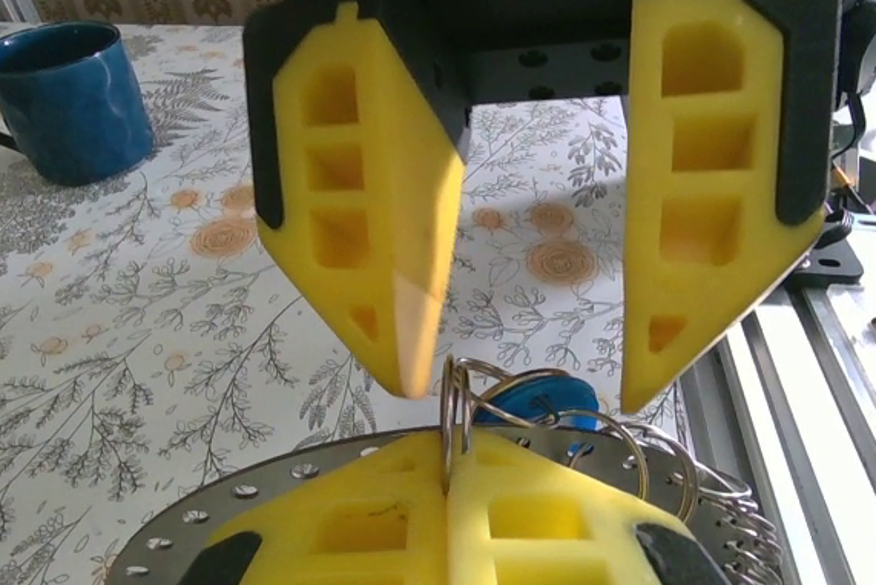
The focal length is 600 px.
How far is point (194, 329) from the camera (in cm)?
30.8
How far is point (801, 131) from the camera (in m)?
0.08
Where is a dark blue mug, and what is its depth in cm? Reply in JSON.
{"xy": [60, 80], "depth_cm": 36.1}
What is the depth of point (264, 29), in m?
0.10
